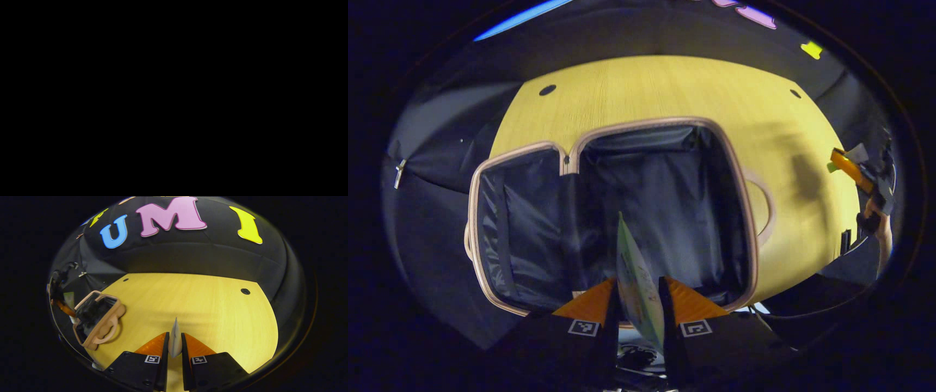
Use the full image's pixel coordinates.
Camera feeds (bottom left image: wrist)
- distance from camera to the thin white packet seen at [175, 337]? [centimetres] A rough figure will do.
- It's about 11 centimetres away.
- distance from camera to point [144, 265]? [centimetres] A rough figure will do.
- It's about 59 centimetres away.
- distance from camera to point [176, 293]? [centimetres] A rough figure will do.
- It's about 39 centimetres away.
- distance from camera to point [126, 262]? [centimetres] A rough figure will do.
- It's about 61 centimetres away.
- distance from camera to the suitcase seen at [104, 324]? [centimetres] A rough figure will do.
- It's about 24 centimetres away.
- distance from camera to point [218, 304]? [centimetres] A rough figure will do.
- It's about 30 centimetres away.
